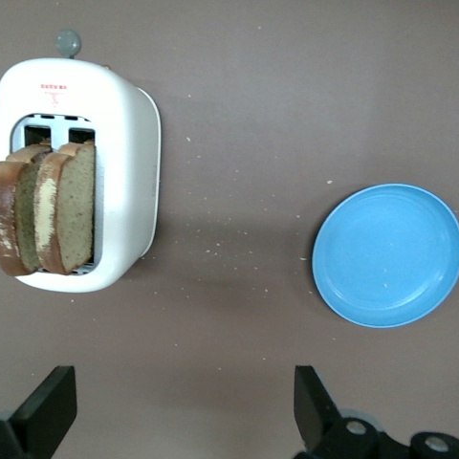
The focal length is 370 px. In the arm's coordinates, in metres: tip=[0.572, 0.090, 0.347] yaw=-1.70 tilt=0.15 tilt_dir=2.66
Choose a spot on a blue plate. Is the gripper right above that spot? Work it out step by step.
Blue plate: pixel (388, 252)
Where the gripper would land: (215, 220)
Offset right in the image: about 0.237 m
Offset up in the image: about -0.046 m
Image right, in the arm's axes = (cos(yaw), sin(yaw)) = (cos(-1.70), sin(-1.70)) = (-0.129, -0.992)
Image up, in the arm's axes = (-sin(yaw), cos(yaw)) = (0.992, -0.129)
Move = offset right * image right + offset up * image up = 0.237 * (-0.129, -0.992) + (-0.046) * (0.992, -0.129) = (-0.076, -0.229) m
New position = tip + move = (0.572, 0.090) + (-0.076, -0.229) = (0.496, -0.139) m
Length of the move = sqrt((-0.076)^2 + (-0.229)^2) = 0.241 m
Lined up (within 0.02 m)? 0.241 >= 0.02, so no
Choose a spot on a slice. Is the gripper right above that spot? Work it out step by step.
Slice: pixel (65, 182)
Where the gripper would land: (215, 220)
Offset right in the image: about -0.108 m
Offset up in the image: about 0.075 m
Image right, in the arm's axes = (cos(yaw), sin(yaw)) = (cos(-1.70), sin(-1.70)) = (-0.129, -0.992)
Image up, in the arm's axes = (-sin(yaw), cos(yaw)) = (0.992, -0.129)
Move = offset right * image right + offset up * image up = -0.108 * (-0.129, -0.992) + 0.075 * (0.992, -0.129) = (0.088, 0.097) m
New position = tip + move = (0.572, 0.090) + (0.088, 0.097) = (0.660, 0.187) m
Length of the move = sqrt(0.088^2 + 0.097^2) = 0.131 m
Lined up (within 0.02 m)? 0.131 >= 0.02, so no
